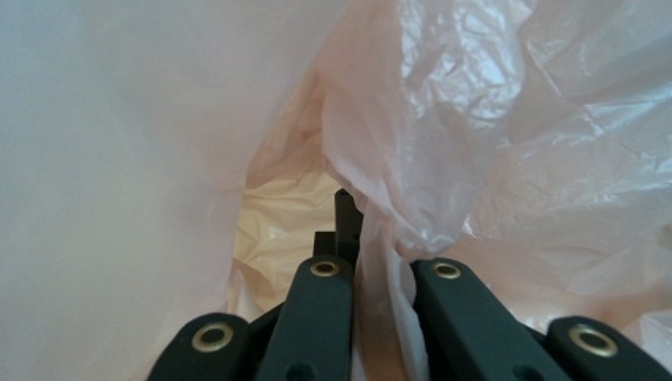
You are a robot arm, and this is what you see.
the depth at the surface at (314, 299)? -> Approximately 2.6 inches.
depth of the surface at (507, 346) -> Approximately 2.1 inches.
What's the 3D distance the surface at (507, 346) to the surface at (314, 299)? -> Approximately 1.3 inches.
